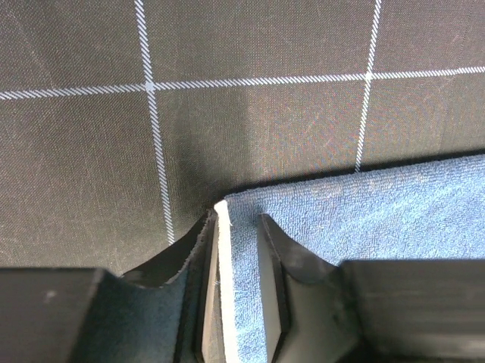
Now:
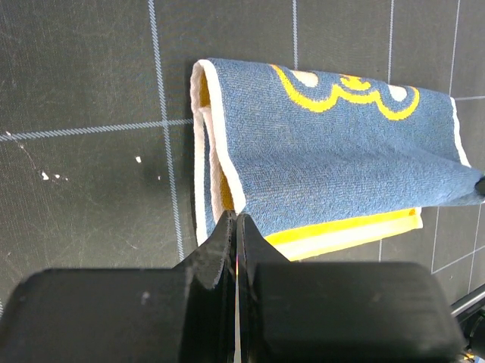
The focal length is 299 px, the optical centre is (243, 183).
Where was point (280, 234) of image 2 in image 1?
out of view
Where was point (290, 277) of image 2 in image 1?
on the gripper
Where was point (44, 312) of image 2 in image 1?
on the gripper
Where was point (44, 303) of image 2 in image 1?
on the gripper
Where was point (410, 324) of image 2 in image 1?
on the gripper
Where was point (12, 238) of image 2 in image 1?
out of view
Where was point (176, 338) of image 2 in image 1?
on the gripper
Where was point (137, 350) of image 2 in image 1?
on the gripper
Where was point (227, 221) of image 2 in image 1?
on the gripper
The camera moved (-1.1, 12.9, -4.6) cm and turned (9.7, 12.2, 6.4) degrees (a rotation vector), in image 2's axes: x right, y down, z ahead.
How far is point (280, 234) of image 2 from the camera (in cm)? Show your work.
In image 1: out of view, so can't triangulate
Depth ≈ 23.6 cm
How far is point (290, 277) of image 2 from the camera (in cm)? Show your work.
In image 1: it moves with the camera, so can't triangulate
Depth ≈ 3.3 cm
